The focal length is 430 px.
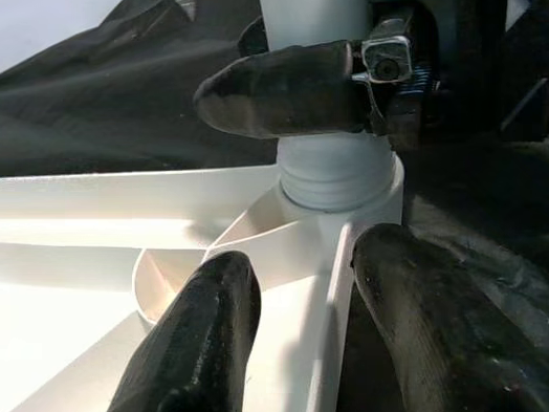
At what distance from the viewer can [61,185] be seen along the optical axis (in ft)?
0.733

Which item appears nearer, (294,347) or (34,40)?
(294,347)

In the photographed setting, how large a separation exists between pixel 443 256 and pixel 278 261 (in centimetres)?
8.6

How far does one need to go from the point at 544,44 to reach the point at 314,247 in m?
0.096

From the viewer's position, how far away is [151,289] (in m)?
0.167

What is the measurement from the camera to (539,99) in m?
0.097

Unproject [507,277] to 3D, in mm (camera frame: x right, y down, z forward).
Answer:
(87, 27, 160)

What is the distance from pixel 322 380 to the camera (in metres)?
0.108

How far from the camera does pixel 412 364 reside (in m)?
0.070

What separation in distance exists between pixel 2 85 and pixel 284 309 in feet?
1.405

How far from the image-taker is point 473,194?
19.0 cm

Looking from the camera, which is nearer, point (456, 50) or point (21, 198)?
point (456, 50)

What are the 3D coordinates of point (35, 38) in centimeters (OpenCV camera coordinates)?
(-30.5, -21.3, 53.5)

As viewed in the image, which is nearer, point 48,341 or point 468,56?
point 468,56

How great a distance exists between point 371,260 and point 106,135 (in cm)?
26.5

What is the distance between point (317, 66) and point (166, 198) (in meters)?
0.122

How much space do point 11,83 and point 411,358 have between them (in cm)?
48.8

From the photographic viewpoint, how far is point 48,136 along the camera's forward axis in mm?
327

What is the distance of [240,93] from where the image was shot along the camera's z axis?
0.436ft

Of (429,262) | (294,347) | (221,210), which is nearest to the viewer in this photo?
(429,262)

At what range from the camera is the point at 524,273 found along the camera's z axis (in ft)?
0.525

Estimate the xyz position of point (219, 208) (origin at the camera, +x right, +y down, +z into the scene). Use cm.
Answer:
(-2.7, 0.1, 20.5)

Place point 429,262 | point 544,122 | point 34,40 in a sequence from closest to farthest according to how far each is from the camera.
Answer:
point 429,262 → point 544,122 → point 34,40
